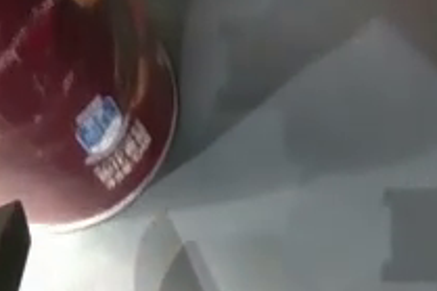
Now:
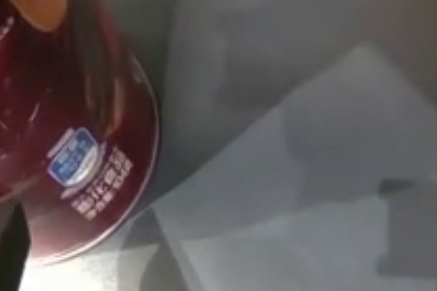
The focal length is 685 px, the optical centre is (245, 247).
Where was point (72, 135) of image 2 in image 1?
[99, 103]
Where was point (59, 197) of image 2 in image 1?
[83, 163]
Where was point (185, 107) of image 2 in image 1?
[200, 85]
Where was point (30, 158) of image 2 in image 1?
[61, 121]
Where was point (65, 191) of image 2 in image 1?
[89, 157]
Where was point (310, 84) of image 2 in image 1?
[318, 64]
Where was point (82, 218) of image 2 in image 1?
[103, 187]
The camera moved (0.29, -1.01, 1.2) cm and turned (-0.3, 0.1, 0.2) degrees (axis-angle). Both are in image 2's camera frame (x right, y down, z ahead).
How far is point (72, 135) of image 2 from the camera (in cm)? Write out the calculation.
Same point in image 1: (99, 103)
Lens distortion: small
Without the rotation = (99, 103) rotated by (0.3, -0.1, -0.2) degrees = (97, 100)
Shift in y = 100 - 135 = -35 px
Pixels from centre = 100 - 247 = -147 px
Depth = (focal length * move down - pixels from centre * move ahead) / shift = (685 * (-1.01) - (-147) * 1.2) / (-35) = (-691.85 - (-176.4)) / (-35) = -515.45 / (-35) = 14.7 cm
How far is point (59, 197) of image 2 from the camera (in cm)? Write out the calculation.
Same point in image 1: (83, 163)
Lens distortion: small
Without the rotation = (83, 163) rotated by (0.3, -0.1, -0.2) degrees = (81, 160)
Shift in y = 160 - 197 = -37 px
Pixels from centre = 160 - 247 = -87 px
Depth = (focal length * move down - pixels from centre * move ahead) / shift = (685 * (-1.01) - (-87) * 1.2) / (-37) = (-691.85 - (-104.4)) / (-37) = -587.45 / (-37) = 15.9 cm
